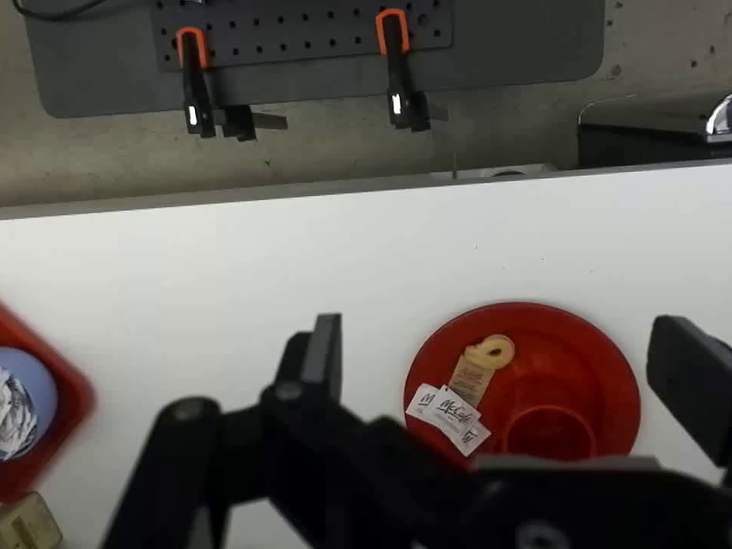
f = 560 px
[INFO] mug position in the image: <549, 435>
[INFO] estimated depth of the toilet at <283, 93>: can't see any toilet
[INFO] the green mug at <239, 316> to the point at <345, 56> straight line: not in view
[INFO] red tray position in the image: <70, 397>
